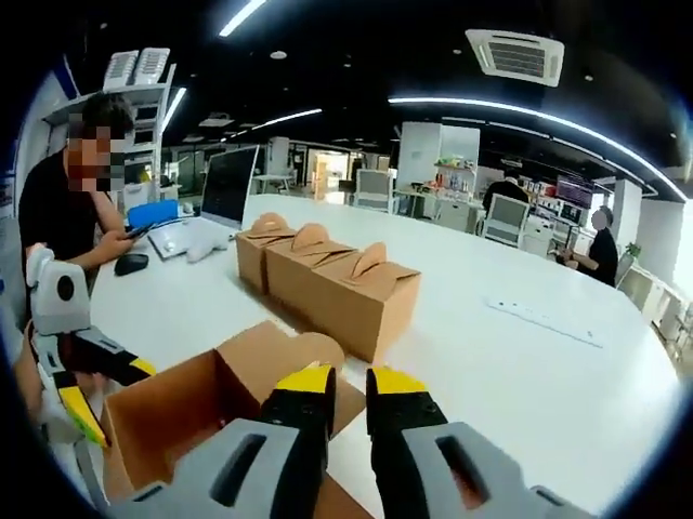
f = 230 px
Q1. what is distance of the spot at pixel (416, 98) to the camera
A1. Roughly 123.4 inches.

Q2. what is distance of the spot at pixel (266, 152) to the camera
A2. Roughly 198.0 inches.

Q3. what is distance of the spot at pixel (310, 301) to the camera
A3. Roughly 10.6 inches.

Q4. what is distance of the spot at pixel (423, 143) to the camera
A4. Roughly 175.2 inches.

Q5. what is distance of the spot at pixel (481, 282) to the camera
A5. Roughly 17.5 inches.

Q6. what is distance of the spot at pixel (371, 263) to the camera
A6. Roughly 10.3 inches.

